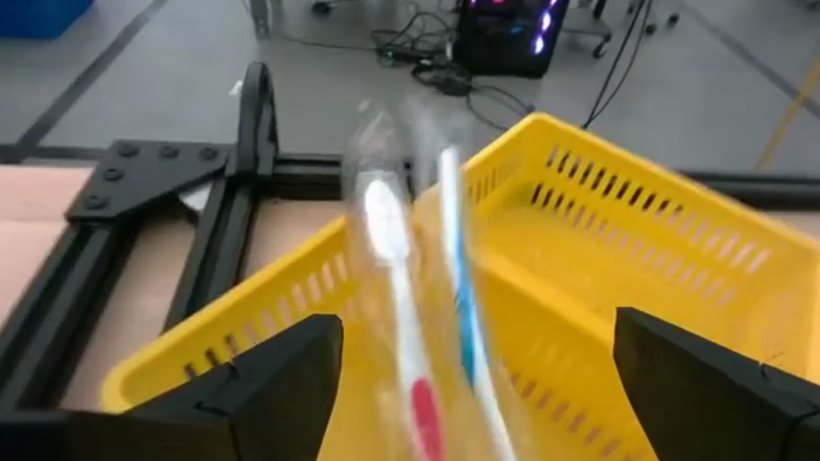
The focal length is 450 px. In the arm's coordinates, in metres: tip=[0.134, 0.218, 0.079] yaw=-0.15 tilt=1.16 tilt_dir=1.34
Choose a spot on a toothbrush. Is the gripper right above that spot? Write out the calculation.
Toothbrush: pixel (473, 348)
Going straight down, the gripper lands at: (444, 401)
Offset right in the picture: about 0.006 m
Offset up in the picture: about 0.011 m
Picture right, in the arm's axes = (cos(yaw), sin(yaw)) = (cos(-0.15), sin(-0.15)) = (0.989, -0.149)
Picture up, in the arm's axes = (-sin(yaw), cos(yaw)) = (0.149, 0.989)
Move = offset right * picture right + offset up * picture up = 0.006 * (0.989, -0.149) + 0.011 * (0.149, 0.989) = (0.008, 0.010) m
New position = tip + move = (0.134, 0.218) + (0.008, 0.010) = (0.142, 0.228) m
Distance to move = sqrt(0.008^2 + 0.010^2) = 0.013 m
Lined up (within 0.02 m)? 0.013 < 0.02, so yes
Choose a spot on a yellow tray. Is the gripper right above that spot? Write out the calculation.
Yellow tray: pixel (604, 234)
Going straight down, the gripper lands at: (444, 401)
Offset right in the picture: about 0.098 m
Offset up in the picture: about 0.119 m
Picture right, in the arm's axes = (cos(yaw), sin(yaw)) = (cos(-0.15), sin(-0.15)) = (0.989, -0.149)
Picture up, in the arm's axes = (-sin(yaw), cos(yaw)) = (0.149, 0.989)
Move = offset right * picture right + offset up * picture up = 0.098 * (0.989, -0.149) + 0.119 * (0.149, 0.989) = (0.115, 0.103) m
New position = tip + move = (0.134, 0.218) + (0.115, 0.103) = (0.249, 0.321) m
Distance to move = sqrt(0.115^2 + 0.103^2) = 0.154 m
Lined up (within 0.02 m)? 0.154 >= 0.02, so no
